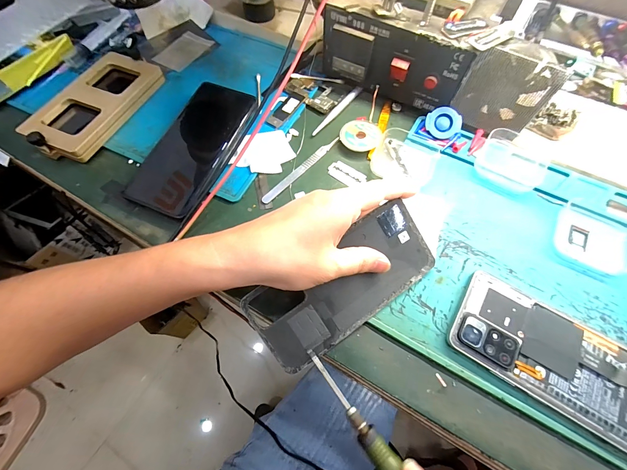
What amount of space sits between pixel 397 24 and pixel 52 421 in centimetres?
127.2

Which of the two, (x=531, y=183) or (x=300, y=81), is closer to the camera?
(x=531, y=183)

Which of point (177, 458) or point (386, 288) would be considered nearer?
point (386, 288)

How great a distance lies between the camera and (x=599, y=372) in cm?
20.8

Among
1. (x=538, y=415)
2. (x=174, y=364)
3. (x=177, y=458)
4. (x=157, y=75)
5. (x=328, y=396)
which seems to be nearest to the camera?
(x=538, y=415)

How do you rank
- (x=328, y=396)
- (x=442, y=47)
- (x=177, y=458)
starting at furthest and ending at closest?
(x=177, y=458) > (x=328, y=396) > (x=442, y=47)

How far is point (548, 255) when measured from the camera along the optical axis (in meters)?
0.26

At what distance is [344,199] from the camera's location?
203 mm

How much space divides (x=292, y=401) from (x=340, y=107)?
414 mm

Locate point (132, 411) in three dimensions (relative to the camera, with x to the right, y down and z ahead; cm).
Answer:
(-54.5, 53.1, 84.7)

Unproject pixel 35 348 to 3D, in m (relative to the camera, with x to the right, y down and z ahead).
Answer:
(-0.178, 0.073, 0.180)

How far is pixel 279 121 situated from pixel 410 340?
270 mm

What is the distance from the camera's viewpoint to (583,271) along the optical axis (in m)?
0.25

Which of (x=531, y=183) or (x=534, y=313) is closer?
(x=534, y=313)

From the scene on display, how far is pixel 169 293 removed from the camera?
0.589ft

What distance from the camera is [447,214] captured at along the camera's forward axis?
281 mm

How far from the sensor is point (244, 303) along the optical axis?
221 millimetres

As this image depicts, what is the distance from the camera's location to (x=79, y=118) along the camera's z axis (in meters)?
0.34

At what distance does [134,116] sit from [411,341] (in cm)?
38.4

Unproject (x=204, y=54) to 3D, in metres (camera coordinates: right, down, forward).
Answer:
(-0.150, -0.247, 0.385)

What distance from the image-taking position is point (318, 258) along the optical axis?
192mm

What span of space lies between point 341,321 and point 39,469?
3.693ft

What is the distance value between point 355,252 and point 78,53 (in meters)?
0.45
